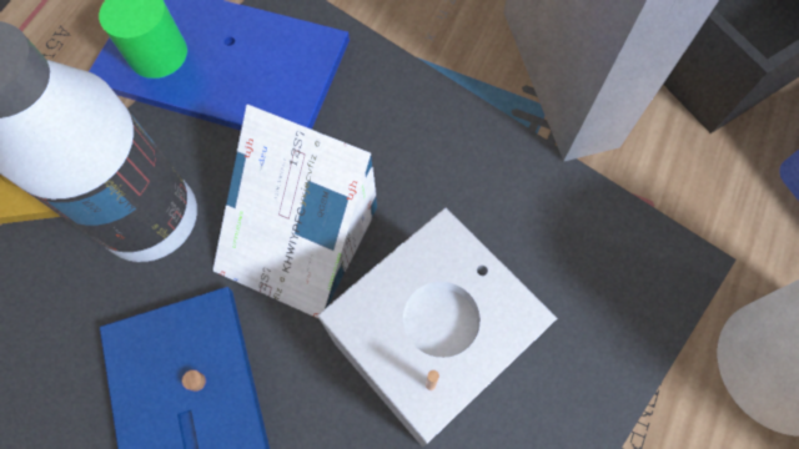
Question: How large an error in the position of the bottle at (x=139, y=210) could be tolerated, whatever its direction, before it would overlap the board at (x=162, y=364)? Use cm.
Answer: 3.0

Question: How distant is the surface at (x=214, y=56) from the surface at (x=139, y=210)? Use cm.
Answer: 12.2

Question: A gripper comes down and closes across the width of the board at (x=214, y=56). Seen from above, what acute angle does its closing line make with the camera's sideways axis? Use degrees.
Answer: 70

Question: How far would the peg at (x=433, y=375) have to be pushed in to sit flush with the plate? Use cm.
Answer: 2.7

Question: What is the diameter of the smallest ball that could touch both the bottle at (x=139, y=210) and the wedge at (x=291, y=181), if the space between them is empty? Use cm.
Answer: 2.2

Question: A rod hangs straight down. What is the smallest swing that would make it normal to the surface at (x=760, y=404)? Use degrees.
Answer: 89

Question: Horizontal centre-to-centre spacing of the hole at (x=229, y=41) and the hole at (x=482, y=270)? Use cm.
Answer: 20.7

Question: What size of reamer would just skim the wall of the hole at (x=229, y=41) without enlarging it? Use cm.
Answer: 0.7

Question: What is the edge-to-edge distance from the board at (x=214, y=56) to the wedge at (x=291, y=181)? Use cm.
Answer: 1.5

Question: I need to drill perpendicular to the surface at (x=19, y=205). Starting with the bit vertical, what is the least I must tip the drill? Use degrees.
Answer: 0

